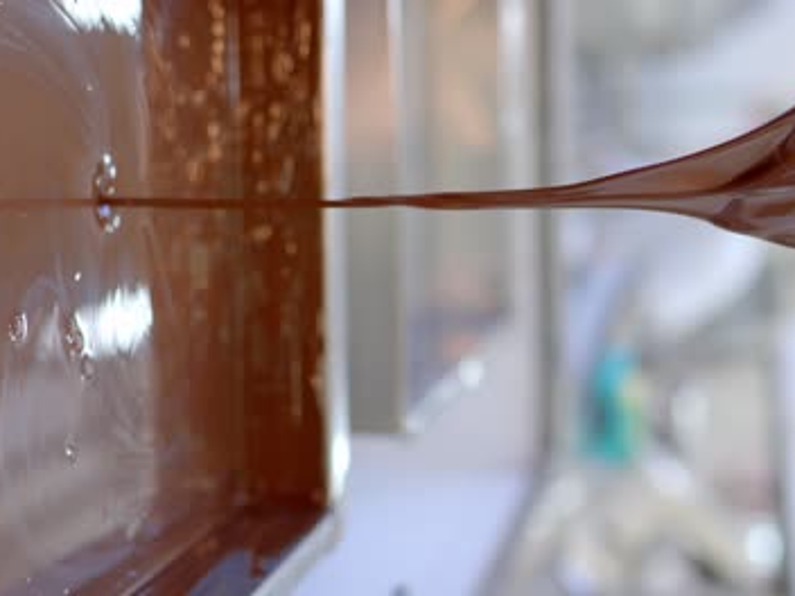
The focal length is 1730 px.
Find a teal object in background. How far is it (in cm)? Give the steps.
Pixel: (615, 409)
Endpoints: (610, 463), (617, 348)
Apparent span = √((617 - 610)² + (463 - 348)²) = 115 px
Physical span ≈ 11.0 cm
Depth = focal length × physical span / apparent span = 1730 × 11.0 / 115 = 165.5 cm
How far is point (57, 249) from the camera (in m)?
0.631
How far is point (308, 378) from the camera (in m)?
0.719
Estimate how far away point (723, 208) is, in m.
0.640
